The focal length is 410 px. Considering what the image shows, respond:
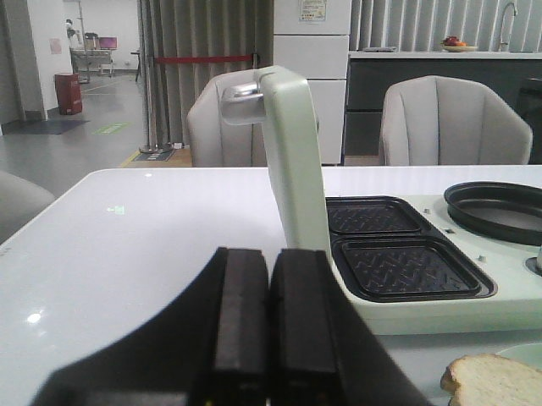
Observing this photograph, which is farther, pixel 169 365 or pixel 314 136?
pixel 314 136

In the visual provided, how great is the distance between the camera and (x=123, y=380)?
0.199ft

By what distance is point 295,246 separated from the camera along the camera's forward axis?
337 millimetres

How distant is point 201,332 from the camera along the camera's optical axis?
0.075 meters

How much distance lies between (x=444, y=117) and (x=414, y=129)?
119 mm

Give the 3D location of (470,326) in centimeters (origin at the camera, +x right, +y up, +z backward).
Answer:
(17.7, -12.6, -37.2)

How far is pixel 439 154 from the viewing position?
1.406 metres

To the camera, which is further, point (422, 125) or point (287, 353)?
point (422, 125)

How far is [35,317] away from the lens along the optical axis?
1.398 feet

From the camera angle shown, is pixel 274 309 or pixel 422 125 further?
pixel 422 125

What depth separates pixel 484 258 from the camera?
1.381 ft

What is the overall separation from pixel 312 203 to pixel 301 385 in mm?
248

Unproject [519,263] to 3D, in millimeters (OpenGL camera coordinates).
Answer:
(248, -79, -419)

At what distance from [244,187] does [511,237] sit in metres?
0.472

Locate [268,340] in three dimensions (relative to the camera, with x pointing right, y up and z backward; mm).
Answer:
(-1, -31, -84)

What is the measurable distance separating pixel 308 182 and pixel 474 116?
1.251m

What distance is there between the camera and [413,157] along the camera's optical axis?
1.373 meters

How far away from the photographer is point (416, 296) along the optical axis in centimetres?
36.9

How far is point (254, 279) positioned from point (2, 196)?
0.719m

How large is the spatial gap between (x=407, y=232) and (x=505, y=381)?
196mm

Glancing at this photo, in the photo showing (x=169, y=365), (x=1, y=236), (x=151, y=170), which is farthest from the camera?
(x=151, y=170)

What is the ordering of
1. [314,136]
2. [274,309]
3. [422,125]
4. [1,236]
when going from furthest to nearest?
[422,125] > [1,236] > [314,136] > [274,309]

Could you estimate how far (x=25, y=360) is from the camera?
369 millimetres
